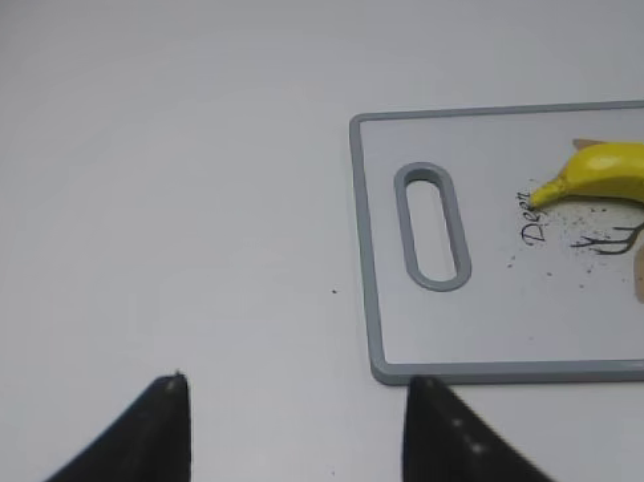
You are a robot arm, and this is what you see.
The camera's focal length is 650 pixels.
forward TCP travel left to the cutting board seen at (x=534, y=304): 0.252 meters
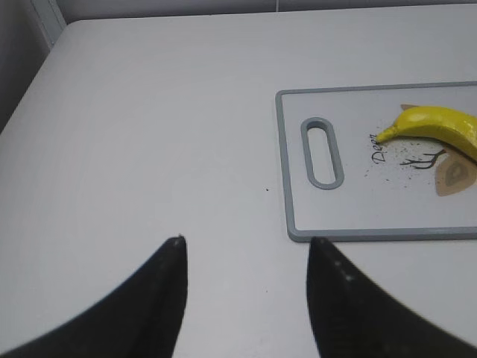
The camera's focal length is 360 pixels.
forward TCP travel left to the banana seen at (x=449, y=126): 0.299 meters
